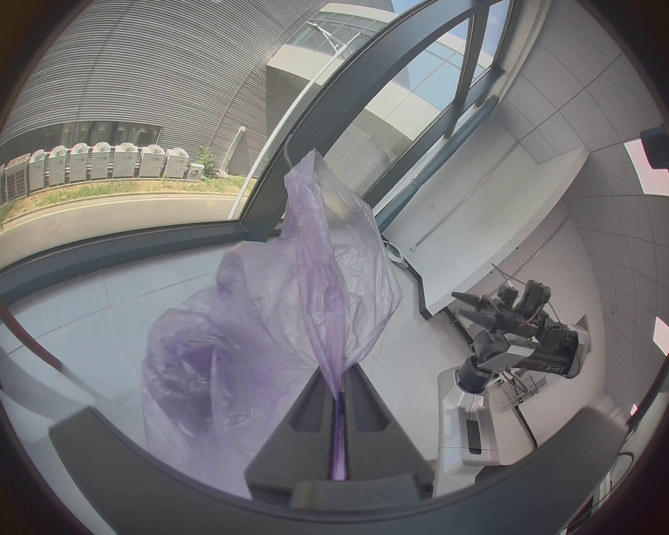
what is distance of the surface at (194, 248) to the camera 59 cm.
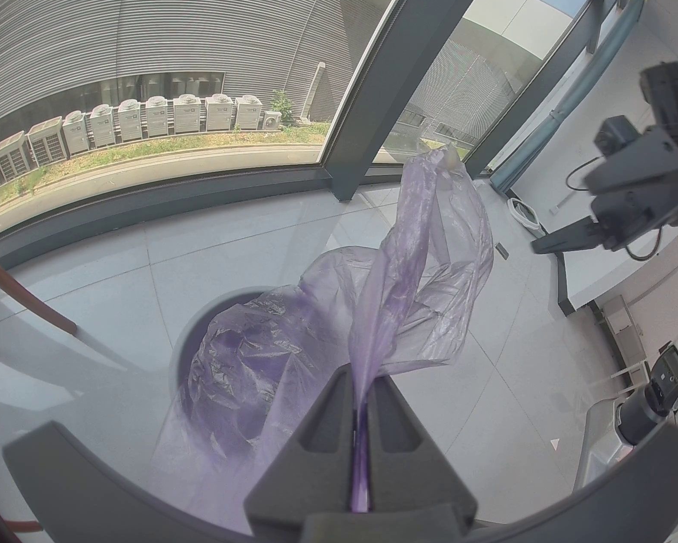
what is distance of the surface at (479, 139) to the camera 131 cm.
